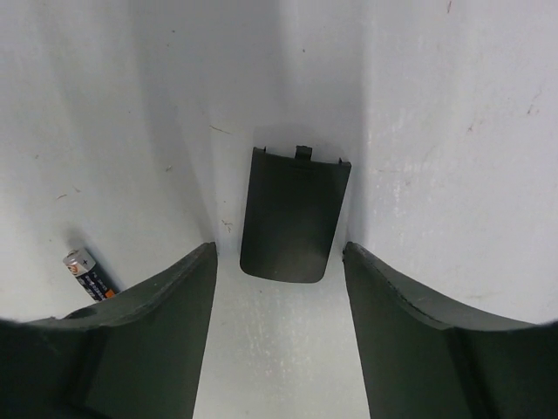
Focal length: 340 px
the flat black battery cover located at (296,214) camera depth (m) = 0.138
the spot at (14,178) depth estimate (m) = 0.139
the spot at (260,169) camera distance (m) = 0.132
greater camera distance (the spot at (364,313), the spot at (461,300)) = spot at (461,300)
